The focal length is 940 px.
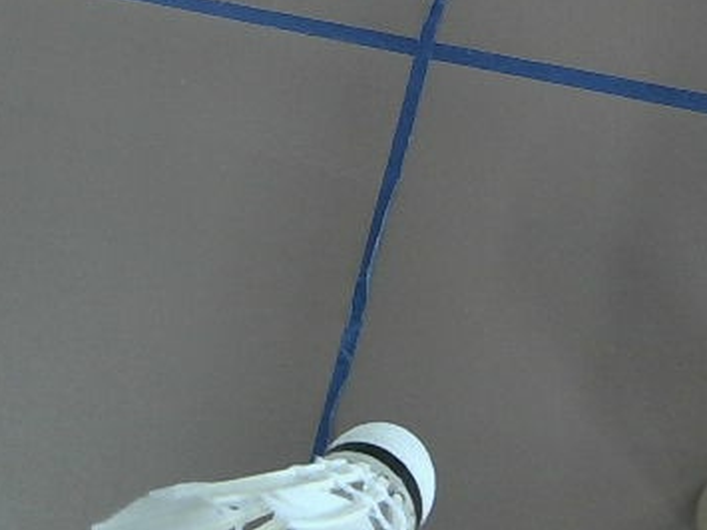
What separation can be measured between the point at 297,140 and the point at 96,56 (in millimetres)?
149

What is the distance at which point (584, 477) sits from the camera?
501mm

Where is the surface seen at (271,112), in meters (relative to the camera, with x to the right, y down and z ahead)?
(-0.048, -0.090, 0.551)

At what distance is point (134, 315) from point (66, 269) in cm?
5.6

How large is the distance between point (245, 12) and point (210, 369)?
21.5cm

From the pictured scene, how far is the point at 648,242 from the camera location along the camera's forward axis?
1.607ft

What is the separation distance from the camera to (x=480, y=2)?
51.4cm

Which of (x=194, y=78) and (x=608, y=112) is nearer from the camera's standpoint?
(x=608, y=112)

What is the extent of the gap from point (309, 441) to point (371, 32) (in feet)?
0.78

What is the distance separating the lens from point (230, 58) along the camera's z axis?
0.56m

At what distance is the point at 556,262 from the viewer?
0.50 metres

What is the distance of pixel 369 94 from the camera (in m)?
0.53

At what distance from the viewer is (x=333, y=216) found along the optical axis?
54.1cm

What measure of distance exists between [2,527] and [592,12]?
0.48 meters

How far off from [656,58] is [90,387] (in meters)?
0.39

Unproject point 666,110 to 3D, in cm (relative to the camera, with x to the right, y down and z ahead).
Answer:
(16.3, -8.0, 48.6)

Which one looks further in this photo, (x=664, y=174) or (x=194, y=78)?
(x=194, y=78)

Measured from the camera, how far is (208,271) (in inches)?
22.23

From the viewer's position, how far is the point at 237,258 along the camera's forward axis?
55.9cm

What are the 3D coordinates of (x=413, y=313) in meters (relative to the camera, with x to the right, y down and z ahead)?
(0.033, 0.027, 0.527)
